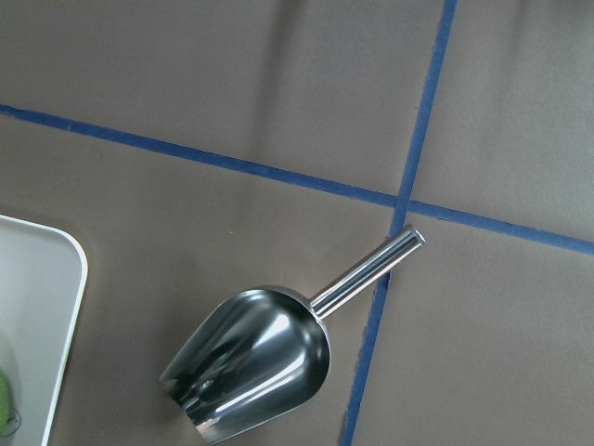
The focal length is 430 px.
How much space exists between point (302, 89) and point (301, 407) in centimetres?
26.6

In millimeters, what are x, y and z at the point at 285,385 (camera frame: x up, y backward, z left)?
(-124, -327, 10)

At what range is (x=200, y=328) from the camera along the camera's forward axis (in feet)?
1.077

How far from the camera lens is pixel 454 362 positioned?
356 mm

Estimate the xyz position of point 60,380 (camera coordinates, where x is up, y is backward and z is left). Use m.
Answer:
(-0.133, -0.359, 0.199)

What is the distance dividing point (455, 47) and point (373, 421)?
31.8 centimetres

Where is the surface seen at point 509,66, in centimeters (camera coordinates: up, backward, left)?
(12.9, -35.6, -17.5)

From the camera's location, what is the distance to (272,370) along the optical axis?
0.327 metres

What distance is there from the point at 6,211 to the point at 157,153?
0.140 metres

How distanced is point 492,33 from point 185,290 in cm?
33.4

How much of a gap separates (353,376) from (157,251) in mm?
195

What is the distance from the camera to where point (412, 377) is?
0.357 meters

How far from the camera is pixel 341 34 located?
36.0 centimetres

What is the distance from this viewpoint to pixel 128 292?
1.191 ft

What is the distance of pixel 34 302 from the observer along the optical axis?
1.185ft

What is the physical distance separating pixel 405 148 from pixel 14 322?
360mm

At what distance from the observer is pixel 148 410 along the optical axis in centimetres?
36.2

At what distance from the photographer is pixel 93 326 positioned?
0.363 metres
